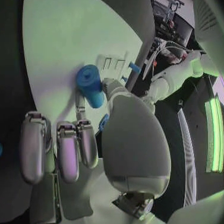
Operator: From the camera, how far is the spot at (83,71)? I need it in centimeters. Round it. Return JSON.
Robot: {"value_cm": 11}
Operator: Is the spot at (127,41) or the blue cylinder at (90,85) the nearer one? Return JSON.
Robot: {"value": "blue cylinder at (90,85)"}
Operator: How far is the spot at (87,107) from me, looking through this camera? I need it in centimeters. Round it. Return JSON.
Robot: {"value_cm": 19}
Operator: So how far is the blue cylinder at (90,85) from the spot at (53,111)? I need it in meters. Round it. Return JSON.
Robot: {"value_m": 0.06}
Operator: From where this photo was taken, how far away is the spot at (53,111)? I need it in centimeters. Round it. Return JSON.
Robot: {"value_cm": 10}
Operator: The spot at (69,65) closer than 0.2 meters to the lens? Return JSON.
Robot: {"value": true}
